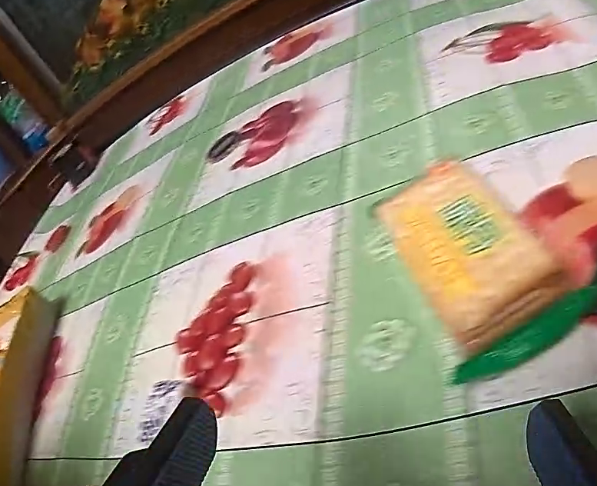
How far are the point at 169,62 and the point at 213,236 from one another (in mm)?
1107

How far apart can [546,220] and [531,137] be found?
60 mm

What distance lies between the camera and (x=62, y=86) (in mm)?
1397

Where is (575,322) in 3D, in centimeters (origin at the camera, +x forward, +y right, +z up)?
(14.1, 9.5, -2.7)

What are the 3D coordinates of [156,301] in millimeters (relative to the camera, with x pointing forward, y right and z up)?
(305, -95, -38)

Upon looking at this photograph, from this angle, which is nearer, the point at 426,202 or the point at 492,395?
the point at 492,395

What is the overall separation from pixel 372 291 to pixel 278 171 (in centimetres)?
14.8

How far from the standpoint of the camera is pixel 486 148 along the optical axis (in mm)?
229

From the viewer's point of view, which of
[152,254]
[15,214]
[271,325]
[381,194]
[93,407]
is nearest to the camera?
[271,325]

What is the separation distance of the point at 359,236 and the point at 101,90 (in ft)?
4.58

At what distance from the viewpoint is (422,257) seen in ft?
0.59

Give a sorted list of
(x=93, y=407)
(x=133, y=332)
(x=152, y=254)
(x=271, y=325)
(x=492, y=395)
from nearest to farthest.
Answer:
(x=492, y=395), (x=271, y=325), (x=93, y=407), (x=133, y=332), (x=152, y=254)

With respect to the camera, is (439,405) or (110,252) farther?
(110,252)

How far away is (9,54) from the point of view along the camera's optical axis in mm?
1251

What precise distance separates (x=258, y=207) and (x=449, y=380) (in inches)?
7.32

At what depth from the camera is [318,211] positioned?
0.888 feet

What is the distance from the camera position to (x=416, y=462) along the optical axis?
0.476 feet

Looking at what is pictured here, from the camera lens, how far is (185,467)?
92mm

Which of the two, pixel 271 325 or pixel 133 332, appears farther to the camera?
pixel 133 332

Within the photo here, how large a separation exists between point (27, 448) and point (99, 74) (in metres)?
1.32

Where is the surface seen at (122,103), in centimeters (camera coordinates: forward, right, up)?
(134.3, -54.8, 42.8)

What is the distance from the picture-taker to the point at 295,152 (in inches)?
13.14

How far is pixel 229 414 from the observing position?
20.5cm
